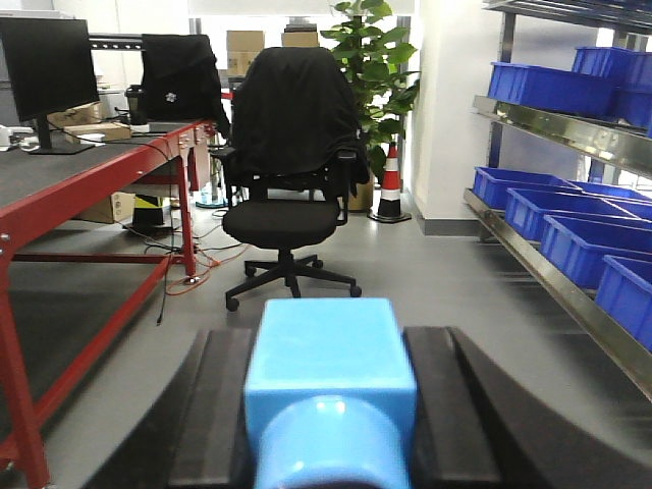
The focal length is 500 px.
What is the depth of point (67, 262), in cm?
273.5
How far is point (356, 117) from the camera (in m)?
2.32
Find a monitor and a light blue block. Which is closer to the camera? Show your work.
Monitor: at (48, 60), depth ≈ 173.3 cm
Light blue block: at (331, 386), depth ≈ 8.3 cm
Depths: 8.3 < 173.3
Answer: light blue block
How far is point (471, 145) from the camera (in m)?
2.89
